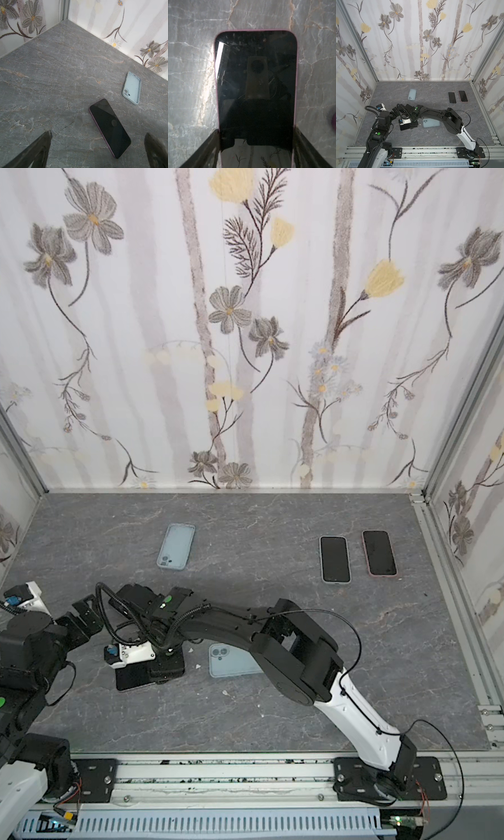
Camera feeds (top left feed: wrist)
**How much more forward travel do the fingers need to be level with the purple-rimmed phone at pixel (110, 127)?**
about 126 millimetres

**am i left of the purple-rimmed phone at pixel (110, 127)
(Y/N)**
Y

